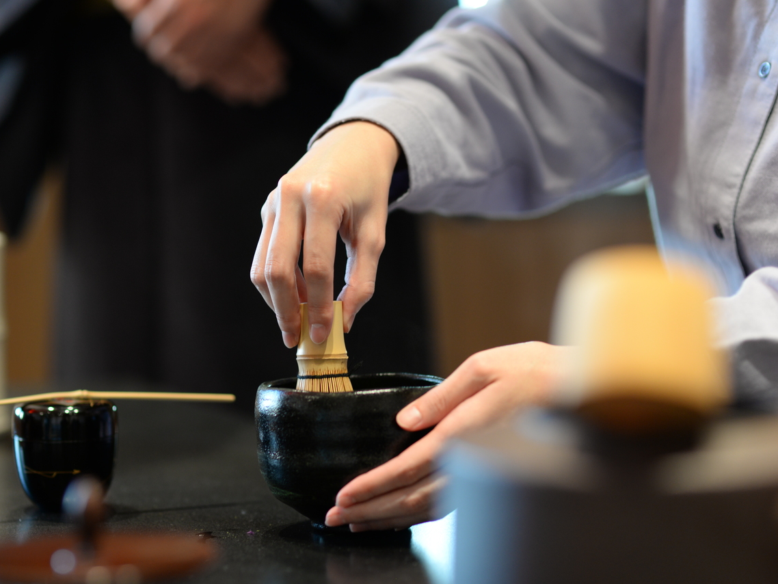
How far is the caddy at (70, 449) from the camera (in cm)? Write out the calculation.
Opposite edges: (58, 399), (58, 512)
Actual size ≈ 7.3 cm
Size in pixels = 512 - 399 = 113 px
Focal length ≈ 2260 px
Distance from the camera = focal length × actual size / size in pixels = 2260 × 7.3 / 113 = 146.0 cm
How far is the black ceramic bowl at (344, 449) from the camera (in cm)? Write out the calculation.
Opposite edges: (257, 431), (426, 431)
Actual size ≈ 10.4 cm
Size in pixels = 426 - 257 = 169 px
Distance from the camera = focal length × actual size / size in pixels = 2260 × 10.4 / 169 = 139.1 cm
